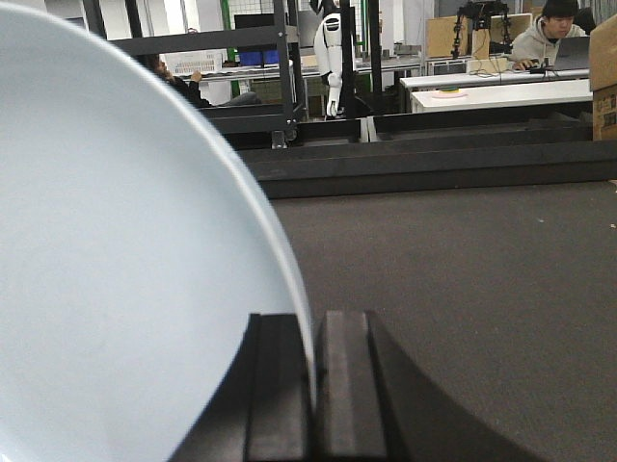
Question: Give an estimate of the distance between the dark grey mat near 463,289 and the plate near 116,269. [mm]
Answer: ~545 mm

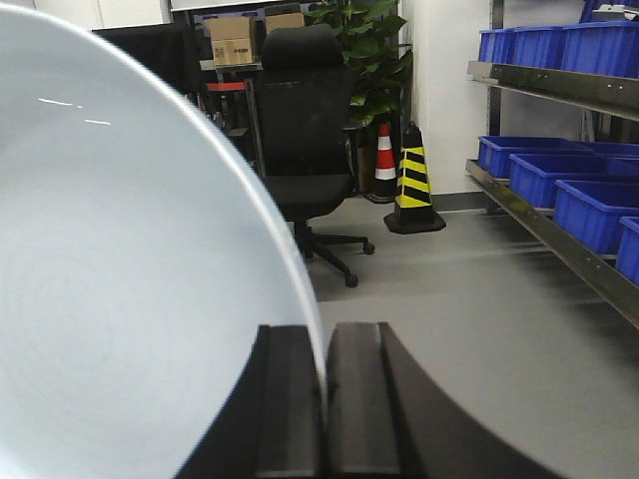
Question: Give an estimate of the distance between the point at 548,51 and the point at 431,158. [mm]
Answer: ~1188 mm

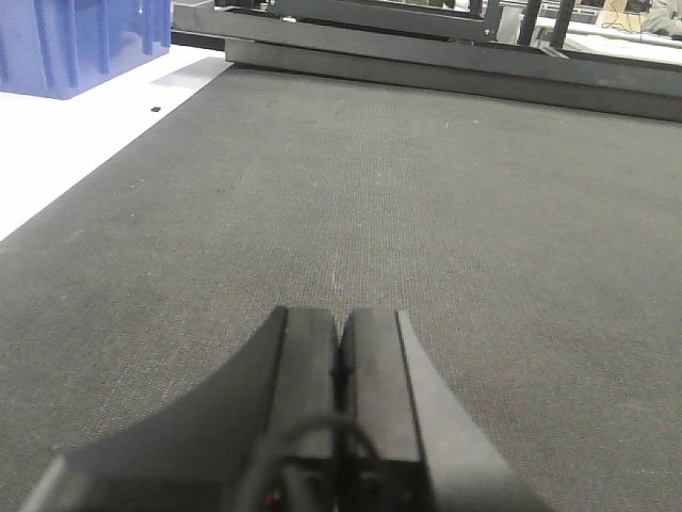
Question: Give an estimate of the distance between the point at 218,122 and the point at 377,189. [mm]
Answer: ~264 mm

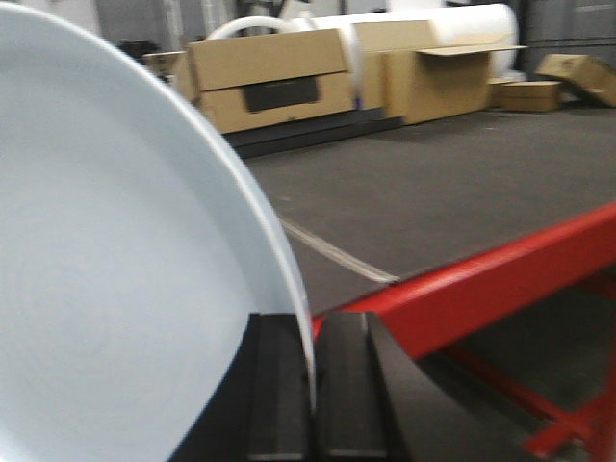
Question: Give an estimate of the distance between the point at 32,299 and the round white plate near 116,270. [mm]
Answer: ~30 mm

